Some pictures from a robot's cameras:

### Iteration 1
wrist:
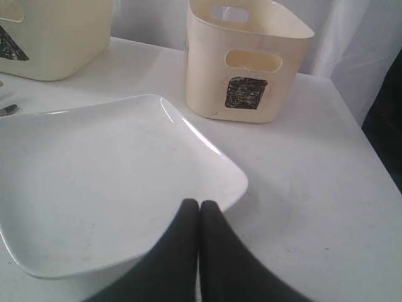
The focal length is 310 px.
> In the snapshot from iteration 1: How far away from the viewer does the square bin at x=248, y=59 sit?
45.7 cm
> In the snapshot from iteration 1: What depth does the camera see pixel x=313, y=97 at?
62.9 cm

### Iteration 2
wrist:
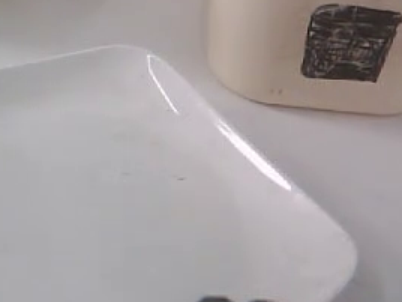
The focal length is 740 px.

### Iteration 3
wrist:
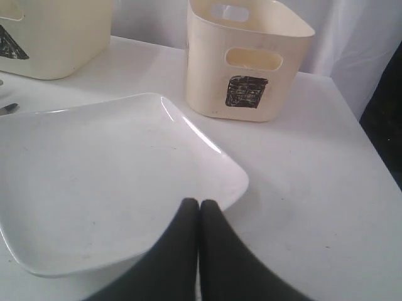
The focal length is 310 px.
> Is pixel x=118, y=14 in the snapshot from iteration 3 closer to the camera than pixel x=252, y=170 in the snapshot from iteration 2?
Nope
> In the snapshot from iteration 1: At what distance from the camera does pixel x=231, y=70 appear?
42.8 cm

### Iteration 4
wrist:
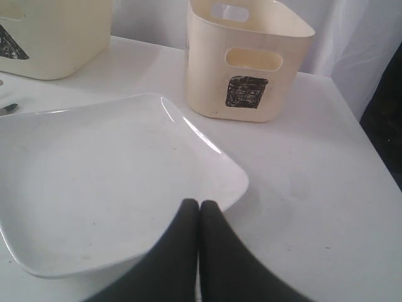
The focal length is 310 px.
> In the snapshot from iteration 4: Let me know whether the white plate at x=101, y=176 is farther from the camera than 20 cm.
Yep
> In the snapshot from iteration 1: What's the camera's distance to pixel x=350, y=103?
80.2 cm
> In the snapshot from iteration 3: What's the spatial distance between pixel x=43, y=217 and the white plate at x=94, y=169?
7.9 cm
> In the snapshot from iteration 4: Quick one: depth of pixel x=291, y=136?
48.9 cm
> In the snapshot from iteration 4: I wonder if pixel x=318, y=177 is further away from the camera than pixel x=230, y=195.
Yep
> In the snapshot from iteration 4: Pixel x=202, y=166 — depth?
39.7 cm
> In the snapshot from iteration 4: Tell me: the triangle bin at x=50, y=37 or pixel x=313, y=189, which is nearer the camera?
Pixel x=313, y=189
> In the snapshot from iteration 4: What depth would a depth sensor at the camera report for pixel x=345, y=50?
71.6 cm
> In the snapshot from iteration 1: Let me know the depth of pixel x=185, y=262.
7.5 cm
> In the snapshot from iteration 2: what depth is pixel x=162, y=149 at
44.3 cm
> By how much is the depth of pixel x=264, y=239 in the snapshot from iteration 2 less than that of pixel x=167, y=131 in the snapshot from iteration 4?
6.4 cm
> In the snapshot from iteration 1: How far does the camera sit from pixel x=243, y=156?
43.2 cm
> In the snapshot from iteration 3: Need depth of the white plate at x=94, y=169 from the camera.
36.7 cm
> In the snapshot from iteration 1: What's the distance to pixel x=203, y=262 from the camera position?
7.6 cm
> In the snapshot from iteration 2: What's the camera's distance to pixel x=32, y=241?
37.0 cm
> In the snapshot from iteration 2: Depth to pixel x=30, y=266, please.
35.6 cm
